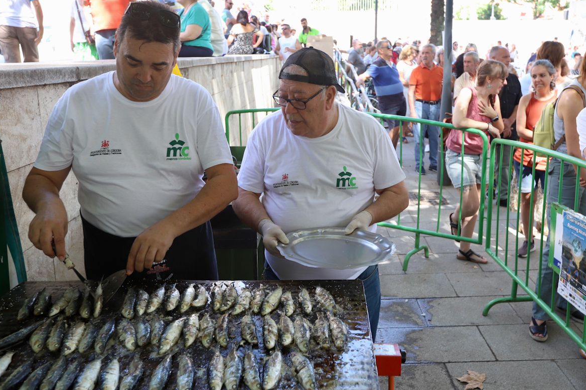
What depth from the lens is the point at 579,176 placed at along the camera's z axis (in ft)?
12.5

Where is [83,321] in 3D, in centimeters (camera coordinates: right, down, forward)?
(-86, 52, 240)

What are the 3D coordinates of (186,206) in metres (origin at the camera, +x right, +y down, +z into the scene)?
(-0.50, 0.05, 2.68)

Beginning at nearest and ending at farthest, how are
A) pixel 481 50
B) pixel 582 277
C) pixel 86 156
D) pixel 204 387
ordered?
pixel 204 387 → pixel 86 156 → pixel 582 277 → pixel 481 50

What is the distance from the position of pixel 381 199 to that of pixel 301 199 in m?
0.44

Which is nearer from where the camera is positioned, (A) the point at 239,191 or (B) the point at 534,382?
(A) the point at 239,191

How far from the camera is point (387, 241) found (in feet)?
9.09

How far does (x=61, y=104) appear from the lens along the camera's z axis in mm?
2747

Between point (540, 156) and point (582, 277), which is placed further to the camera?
point (540, 156)

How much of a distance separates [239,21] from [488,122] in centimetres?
1035

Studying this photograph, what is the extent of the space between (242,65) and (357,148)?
9.70 m

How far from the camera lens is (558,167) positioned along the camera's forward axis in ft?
14.6

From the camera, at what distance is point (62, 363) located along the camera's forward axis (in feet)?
6.82

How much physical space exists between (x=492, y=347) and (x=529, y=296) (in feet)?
2.35

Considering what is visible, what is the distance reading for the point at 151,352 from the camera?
2.18 m

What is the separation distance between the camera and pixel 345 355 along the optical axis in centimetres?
208

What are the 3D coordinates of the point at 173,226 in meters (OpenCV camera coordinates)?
(-0.54, 0.14, 2.58)

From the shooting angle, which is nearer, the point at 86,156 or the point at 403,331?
the point at 86,156

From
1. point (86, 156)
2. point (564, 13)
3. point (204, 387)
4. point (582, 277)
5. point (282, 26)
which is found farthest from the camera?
point (564, 13)

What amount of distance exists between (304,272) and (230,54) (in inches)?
468

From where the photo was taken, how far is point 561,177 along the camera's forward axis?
13.3ft

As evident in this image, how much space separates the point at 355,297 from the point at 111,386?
1082mm

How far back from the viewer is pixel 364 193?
3.00 metres
